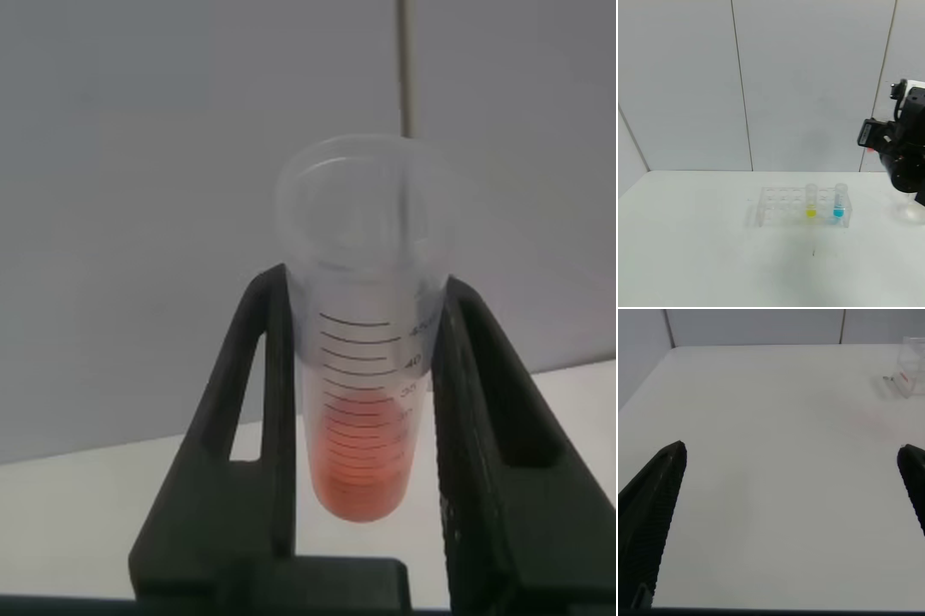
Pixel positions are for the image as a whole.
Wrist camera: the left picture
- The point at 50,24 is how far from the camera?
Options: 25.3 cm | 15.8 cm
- 25.3 cm
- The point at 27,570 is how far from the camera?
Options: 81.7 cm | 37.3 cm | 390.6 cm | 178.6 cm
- 37.3 cm
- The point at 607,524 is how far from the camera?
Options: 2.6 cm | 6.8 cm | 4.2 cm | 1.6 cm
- 6.8 cm
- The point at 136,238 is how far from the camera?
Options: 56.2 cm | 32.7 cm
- 32.7 cm
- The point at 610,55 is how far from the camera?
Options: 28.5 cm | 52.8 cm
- 28.5 cm
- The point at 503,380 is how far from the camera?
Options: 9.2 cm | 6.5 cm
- 9.2 cm
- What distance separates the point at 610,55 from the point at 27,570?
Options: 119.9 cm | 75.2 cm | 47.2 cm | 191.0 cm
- 47.2 cm
